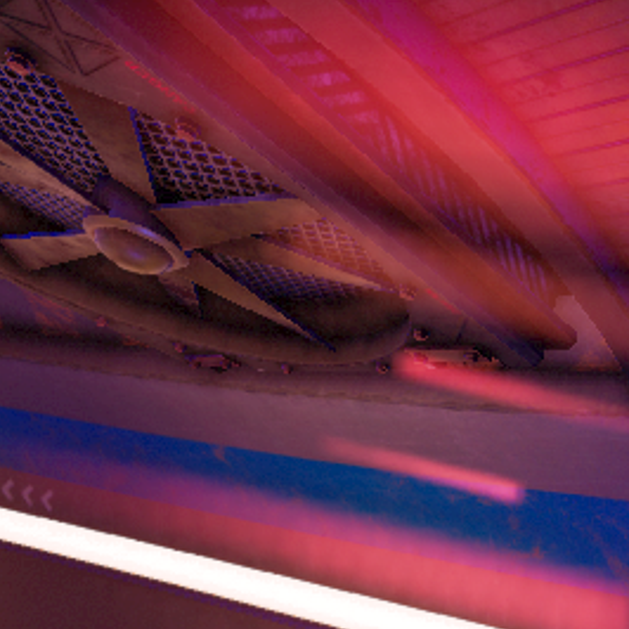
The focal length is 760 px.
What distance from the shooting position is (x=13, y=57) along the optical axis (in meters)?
4.80

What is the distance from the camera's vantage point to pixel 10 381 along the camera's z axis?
15500mm

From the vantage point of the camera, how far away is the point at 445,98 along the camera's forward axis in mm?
4496

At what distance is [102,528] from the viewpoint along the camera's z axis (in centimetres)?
1587

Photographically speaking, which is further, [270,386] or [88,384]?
[88,384]

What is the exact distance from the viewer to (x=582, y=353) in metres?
8.13

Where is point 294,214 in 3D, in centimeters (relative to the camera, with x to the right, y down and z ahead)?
(-9, -71, 605)

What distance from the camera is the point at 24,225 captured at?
9.24 meters

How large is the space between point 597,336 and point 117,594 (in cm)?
1160

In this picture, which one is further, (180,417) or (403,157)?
(180,417)

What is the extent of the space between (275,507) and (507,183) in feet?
31.5

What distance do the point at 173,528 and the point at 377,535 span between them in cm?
467

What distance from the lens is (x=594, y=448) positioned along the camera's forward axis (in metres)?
8.39

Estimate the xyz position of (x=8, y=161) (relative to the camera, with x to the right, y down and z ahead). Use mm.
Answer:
(-2309, -1115, 6876)

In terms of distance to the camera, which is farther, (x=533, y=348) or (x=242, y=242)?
(x=242, y=242)

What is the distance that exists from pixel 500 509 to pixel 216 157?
6.47 metres

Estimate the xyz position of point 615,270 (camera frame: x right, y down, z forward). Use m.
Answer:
(2.36, -0.34, 5.71)

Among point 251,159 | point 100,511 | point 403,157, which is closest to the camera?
point 251,159

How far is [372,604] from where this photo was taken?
41.7 ft

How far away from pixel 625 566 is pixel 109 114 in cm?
781

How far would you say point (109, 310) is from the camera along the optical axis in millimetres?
9733

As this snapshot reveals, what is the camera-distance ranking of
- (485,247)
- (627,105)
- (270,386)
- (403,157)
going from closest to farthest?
(627,105) < (403,157) < (485,247) < (270,386)

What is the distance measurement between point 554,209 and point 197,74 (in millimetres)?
2368
